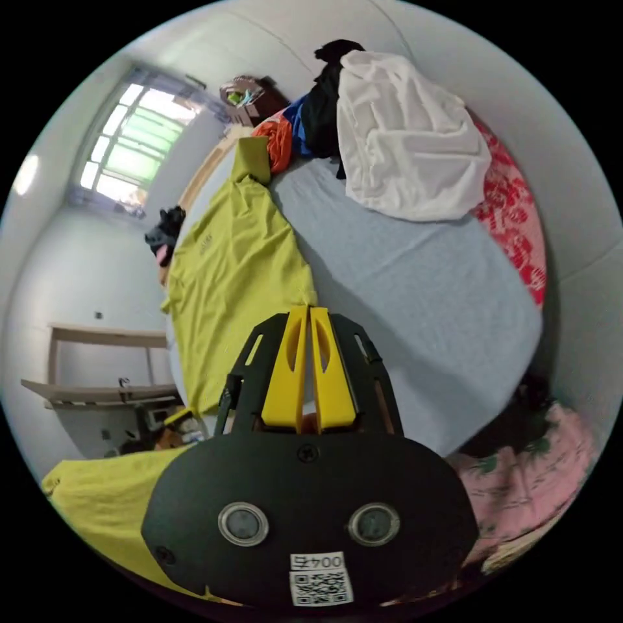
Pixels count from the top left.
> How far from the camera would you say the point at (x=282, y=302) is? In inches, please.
16.4in
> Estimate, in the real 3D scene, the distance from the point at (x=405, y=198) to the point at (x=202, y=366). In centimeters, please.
82.6cm
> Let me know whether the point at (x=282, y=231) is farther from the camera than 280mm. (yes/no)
yes
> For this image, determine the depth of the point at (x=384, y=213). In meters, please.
0.327m
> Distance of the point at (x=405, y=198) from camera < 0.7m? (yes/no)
yes
